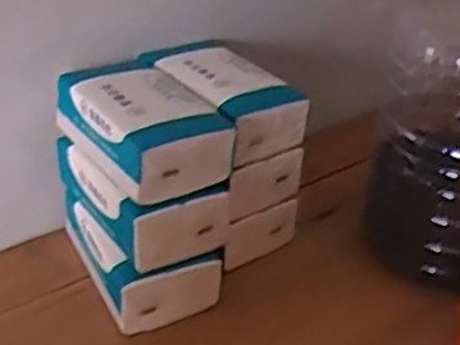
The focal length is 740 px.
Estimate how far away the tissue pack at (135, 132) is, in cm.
65.0
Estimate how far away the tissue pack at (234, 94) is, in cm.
71.2
